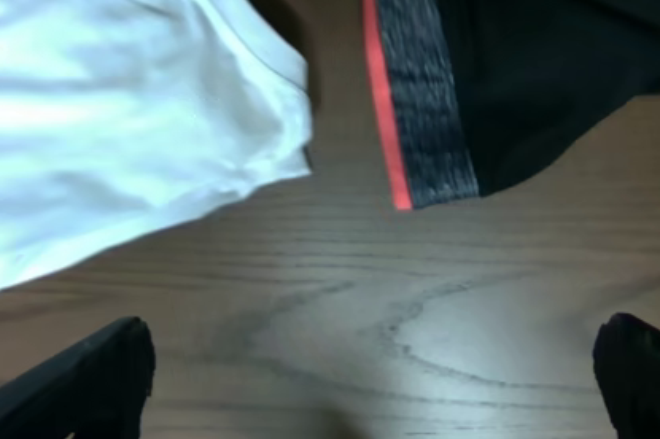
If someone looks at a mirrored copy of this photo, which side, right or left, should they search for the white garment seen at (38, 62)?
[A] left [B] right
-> [B]
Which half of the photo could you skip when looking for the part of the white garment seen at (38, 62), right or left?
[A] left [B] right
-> [B]
